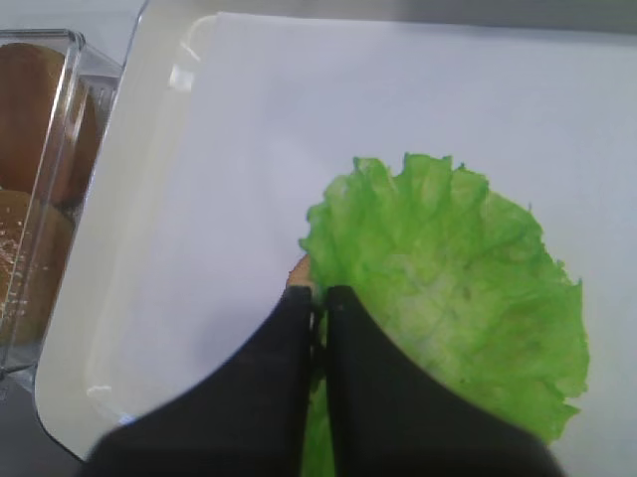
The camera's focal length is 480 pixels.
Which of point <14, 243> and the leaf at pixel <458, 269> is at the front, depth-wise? the leaf at pixel <458, 269>
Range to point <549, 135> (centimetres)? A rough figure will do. 19 centimetres
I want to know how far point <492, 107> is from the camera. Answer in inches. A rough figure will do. 8 inches
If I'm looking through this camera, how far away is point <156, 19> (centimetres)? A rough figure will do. 27 centimetres
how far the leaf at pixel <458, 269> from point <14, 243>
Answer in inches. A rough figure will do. 9 inches
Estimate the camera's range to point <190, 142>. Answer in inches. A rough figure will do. 11 inches
